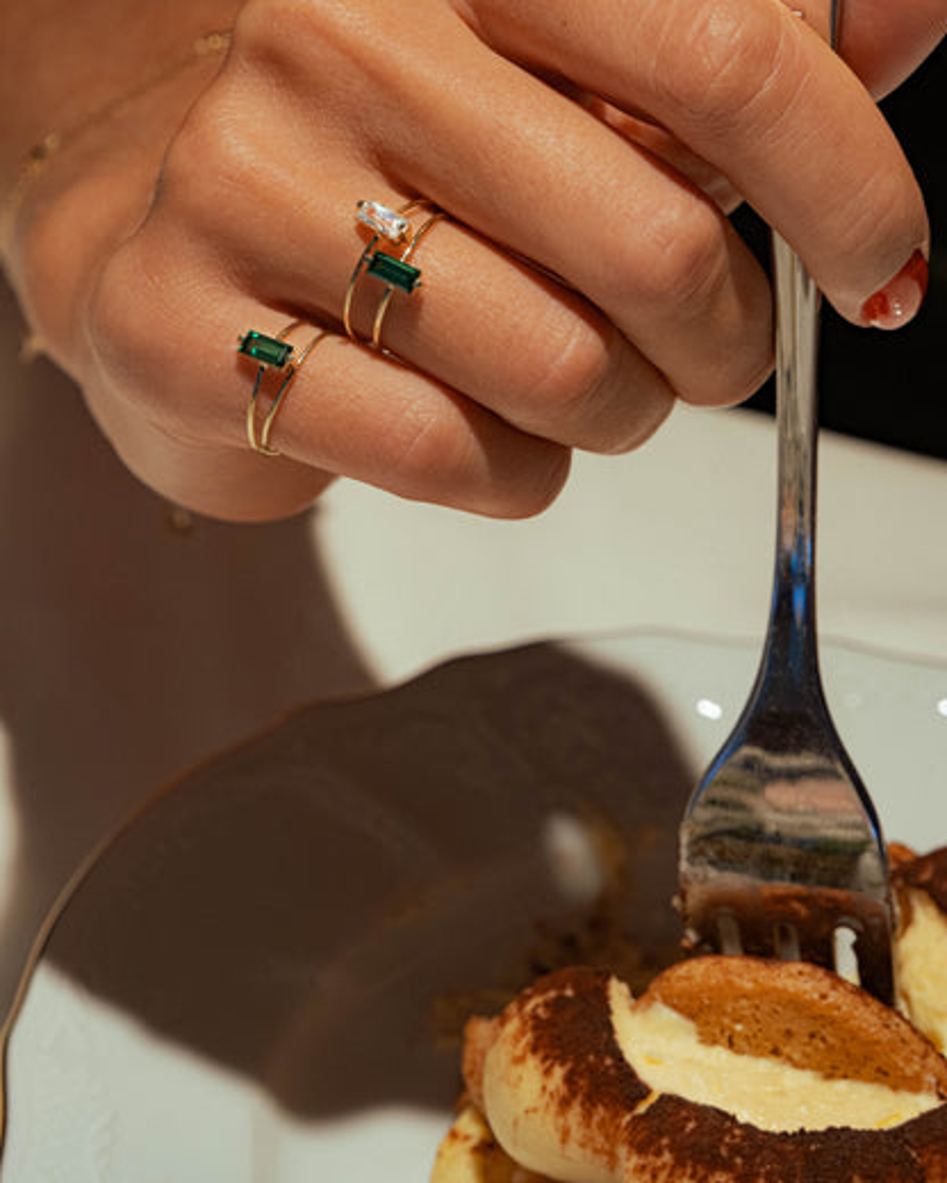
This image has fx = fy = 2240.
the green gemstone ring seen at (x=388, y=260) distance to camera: 26 cm
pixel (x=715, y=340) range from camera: 26 cm
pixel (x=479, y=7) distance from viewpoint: 26 cm
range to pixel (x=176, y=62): 36 cm
